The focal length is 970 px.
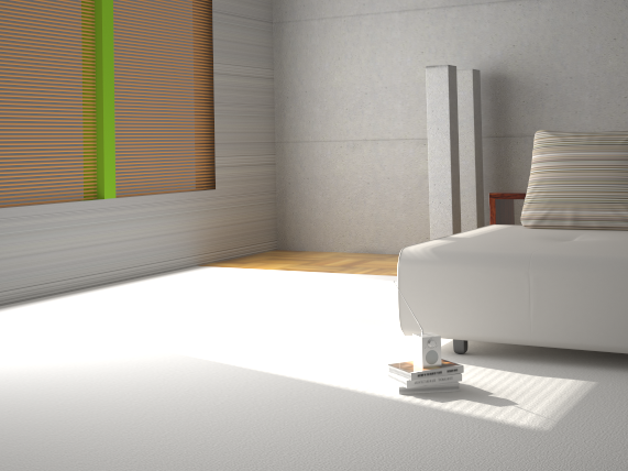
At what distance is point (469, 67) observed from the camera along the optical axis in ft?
28.9

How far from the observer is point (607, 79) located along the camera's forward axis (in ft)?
27.0

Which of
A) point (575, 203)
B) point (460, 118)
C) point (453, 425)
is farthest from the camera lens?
point (460, 118)

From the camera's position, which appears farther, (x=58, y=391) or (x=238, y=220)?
(x=238, y=220)

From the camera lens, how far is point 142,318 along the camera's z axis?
6150mm

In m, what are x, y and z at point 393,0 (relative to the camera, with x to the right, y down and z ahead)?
(0.76, -2.24, 9.10)

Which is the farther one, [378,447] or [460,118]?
[460,118]

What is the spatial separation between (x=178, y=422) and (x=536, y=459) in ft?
4.45

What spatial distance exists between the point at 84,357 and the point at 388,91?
497cm

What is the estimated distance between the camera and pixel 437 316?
4881mm

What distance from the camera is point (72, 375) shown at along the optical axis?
4.66m

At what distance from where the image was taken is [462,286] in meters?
4.80

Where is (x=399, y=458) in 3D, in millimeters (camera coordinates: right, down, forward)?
(286, 734, 3374)

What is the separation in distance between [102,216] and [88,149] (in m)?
0.55

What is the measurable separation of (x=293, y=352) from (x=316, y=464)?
175 centimetres

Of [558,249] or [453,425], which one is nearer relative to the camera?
[453,425]

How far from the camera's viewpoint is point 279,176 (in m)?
9.88

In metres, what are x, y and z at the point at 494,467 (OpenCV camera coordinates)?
(0.58, 0.74, 3.27)

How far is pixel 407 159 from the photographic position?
9187mm

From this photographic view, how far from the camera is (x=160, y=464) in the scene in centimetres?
336

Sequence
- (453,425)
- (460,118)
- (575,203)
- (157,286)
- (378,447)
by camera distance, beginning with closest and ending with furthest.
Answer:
1. (378,447)
2. (453,425)
3. (575,203)
4. (157,286)
5. (460,118)

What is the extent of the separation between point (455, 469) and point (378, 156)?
6.26m

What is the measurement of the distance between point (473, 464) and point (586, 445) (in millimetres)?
456
